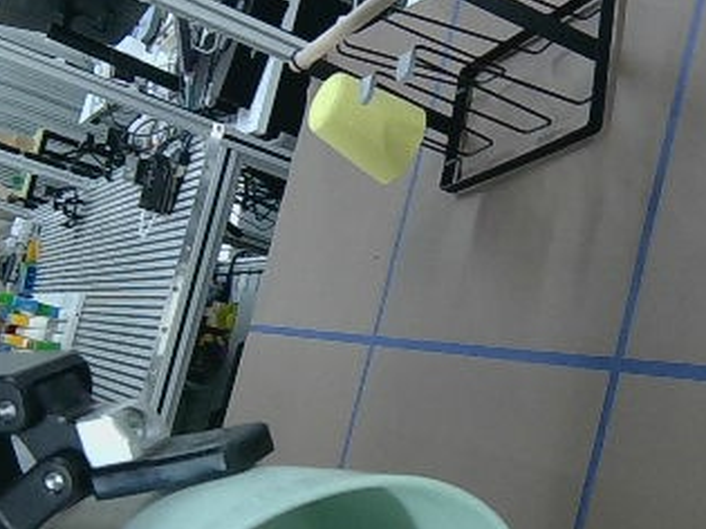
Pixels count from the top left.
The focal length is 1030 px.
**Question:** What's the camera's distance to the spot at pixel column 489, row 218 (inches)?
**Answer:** approximately 36.6 inches

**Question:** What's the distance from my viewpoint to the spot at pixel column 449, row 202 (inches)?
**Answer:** approximately 39.8 inches

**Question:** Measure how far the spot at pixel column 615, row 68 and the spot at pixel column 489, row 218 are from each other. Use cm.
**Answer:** approximately 18.1 centimetres

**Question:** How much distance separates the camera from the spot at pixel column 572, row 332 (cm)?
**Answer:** approximately 76.7 centimetres

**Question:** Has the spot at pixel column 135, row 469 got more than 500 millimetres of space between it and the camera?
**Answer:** no

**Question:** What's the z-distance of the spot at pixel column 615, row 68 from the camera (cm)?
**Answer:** approximately 81.8 centimetres

